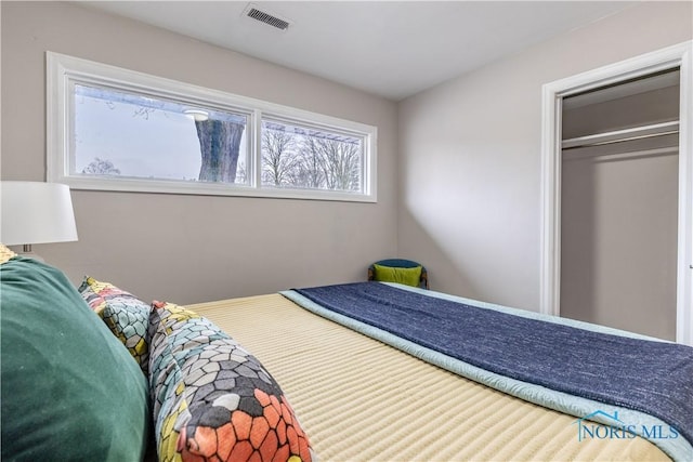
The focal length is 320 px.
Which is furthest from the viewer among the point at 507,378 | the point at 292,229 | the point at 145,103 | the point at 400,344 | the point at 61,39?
the point at 292,229

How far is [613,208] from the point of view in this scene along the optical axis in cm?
274

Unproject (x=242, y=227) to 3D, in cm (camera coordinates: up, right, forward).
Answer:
(3, -87, 269)

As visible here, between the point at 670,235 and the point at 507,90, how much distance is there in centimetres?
168

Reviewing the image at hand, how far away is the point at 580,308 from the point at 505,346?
2.32m

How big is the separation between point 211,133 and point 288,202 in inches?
33.5

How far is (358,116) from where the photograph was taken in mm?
3414

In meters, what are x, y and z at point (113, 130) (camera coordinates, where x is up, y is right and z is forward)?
(0.71, -1.65, 2.28)

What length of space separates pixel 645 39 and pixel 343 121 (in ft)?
7.53

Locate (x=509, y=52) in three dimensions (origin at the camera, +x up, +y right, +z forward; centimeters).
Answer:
(147, 134, 265)

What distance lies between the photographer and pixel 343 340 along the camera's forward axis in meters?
1.37

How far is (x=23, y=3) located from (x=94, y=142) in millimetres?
825

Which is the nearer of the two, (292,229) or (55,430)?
(55,430)

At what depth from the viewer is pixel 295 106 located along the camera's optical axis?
2.96 meters

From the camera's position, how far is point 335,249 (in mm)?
3246

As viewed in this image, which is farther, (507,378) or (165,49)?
(165,49)

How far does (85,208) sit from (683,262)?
12.2 feet

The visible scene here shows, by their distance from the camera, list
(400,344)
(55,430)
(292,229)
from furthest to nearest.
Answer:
(292,229) → (400,344) → (55,430)

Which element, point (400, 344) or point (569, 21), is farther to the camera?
point (569, 21)

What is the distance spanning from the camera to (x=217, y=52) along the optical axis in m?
2.56

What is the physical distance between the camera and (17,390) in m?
0.37

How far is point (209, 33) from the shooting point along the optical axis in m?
2.38

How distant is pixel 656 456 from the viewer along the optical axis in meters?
0.65
